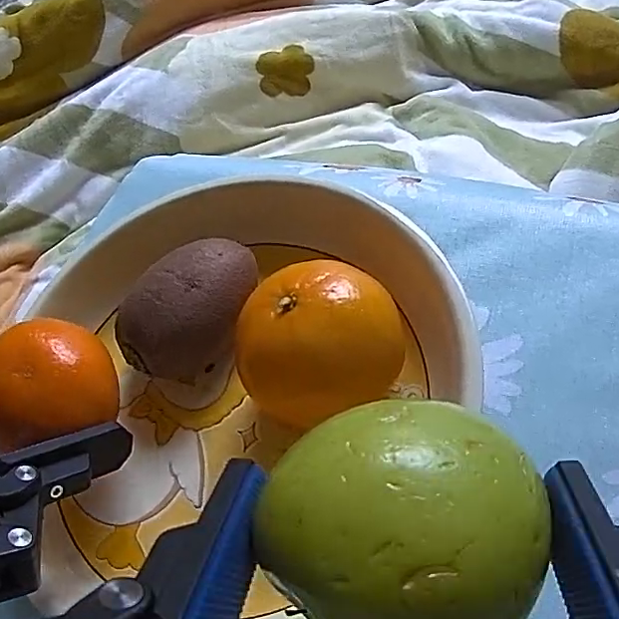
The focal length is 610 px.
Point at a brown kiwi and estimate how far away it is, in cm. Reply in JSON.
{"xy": [179, 312], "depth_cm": 21.8}
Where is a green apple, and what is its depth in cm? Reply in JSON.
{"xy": [401, 519], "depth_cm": 9.1}
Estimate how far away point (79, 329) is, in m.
0.21
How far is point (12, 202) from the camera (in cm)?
60.9
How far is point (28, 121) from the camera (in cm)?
67.1
